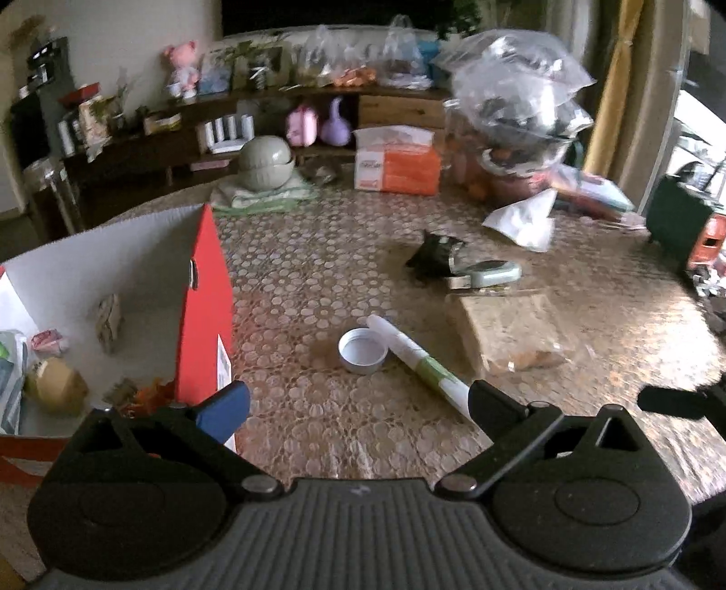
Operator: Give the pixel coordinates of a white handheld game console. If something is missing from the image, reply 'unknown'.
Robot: unknown
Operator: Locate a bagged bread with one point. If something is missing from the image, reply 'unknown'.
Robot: 508,331
